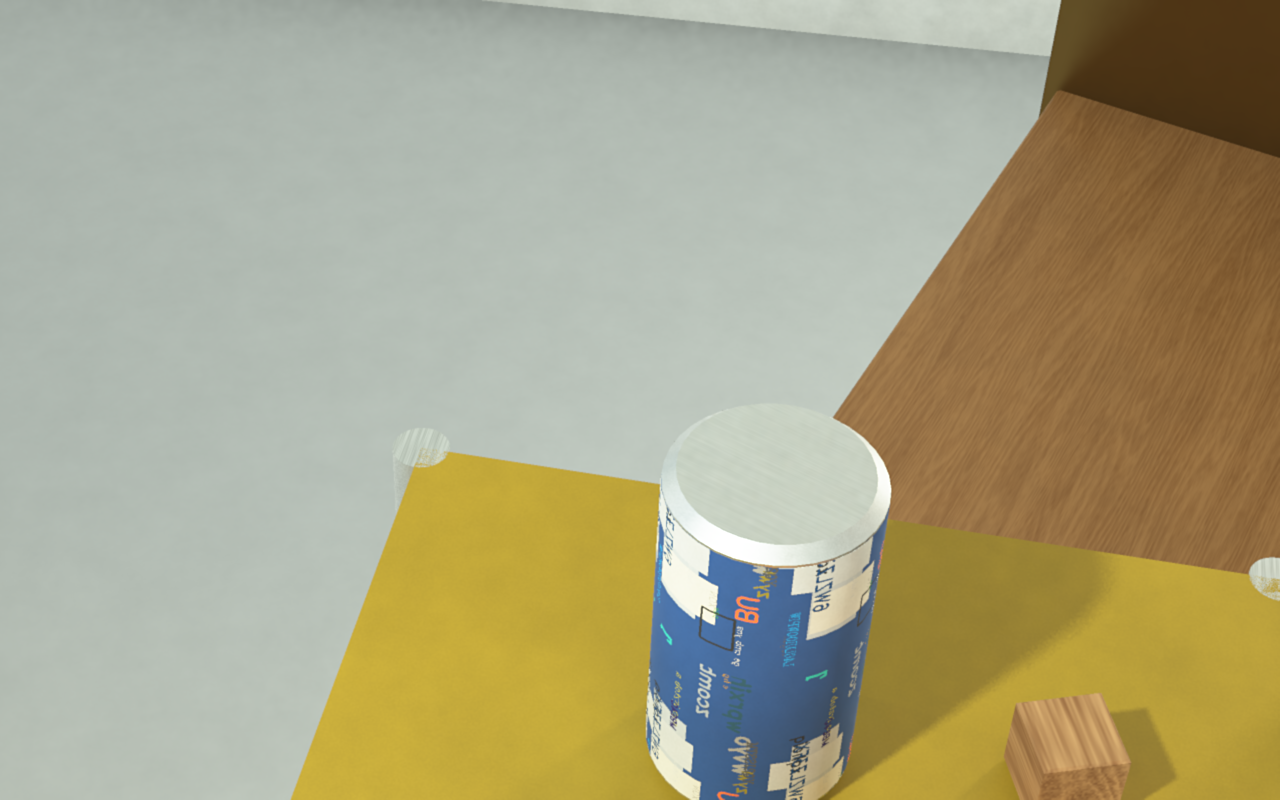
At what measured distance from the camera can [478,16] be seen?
3415 millimetres

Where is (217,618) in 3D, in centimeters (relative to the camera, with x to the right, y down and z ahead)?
(-47.2, 24.4, 249.1)

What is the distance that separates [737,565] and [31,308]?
7.874ft

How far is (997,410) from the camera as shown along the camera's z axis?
140.9 cm

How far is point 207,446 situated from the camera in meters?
2.694

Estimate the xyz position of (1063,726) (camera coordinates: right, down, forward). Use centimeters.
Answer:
(13.2, 10.1, 69.2)

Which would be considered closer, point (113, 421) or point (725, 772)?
point (725, 772)

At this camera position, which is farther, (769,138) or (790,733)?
(769,138)

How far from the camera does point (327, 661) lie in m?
2.451

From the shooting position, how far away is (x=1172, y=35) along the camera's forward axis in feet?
5.264

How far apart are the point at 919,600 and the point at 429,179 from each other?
7.872 ft

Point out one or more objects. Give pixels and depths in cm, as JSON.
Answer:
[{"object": "can", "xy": [762, 602], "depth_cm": 62.5}]

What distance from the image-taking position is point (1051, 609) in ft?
2.516

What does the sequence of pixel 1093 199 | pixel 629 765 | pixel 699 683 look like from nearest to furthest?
pixel 699 683
pixel 629 765
pixel 1093 199

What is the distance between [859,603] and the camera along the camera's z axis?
643mm

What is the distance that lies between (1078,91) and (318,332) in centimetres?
140.6

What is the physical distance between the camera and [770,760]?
673 mm

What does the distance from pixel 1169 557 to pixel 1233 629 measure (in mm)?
567
